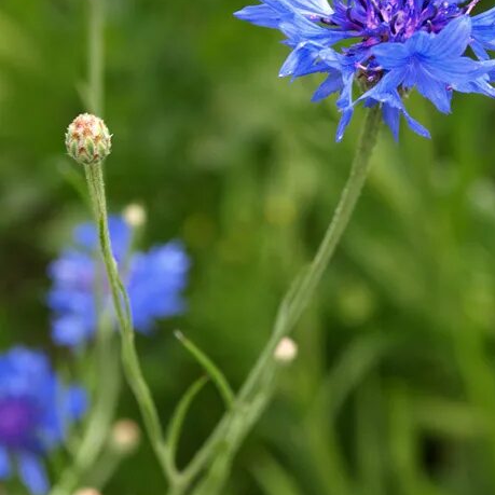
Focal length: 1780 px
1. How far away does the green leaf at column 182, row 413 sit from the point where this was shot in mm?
267 millimetres
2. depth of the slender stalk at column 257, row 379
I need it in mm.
269 millimetres
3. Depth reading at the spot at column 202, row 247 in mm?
471 millimetres
